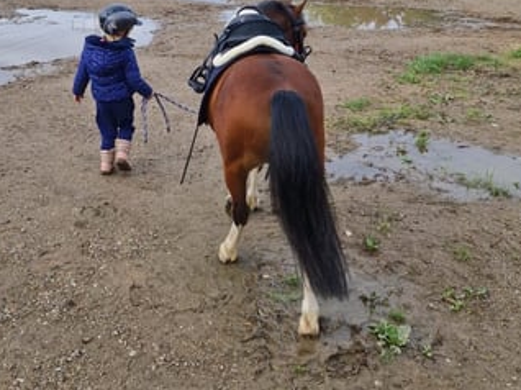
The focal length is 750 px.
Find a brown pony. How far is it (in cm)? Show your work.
Location: (289, 148)
Endpoints: (256, 7), (315, 335)
Size in the image = √((315 - 256)² + (335 - 7)²) = 333 px
True size ≈ 125.0 cm
Distance from the camera = focal length × true size / size in the image = 750 × 125.0 / 333 = 281.5 cm
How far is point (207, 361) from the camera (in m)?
2.719
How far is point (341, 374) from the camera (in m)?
2.672
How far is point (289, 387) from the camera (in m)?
2.617
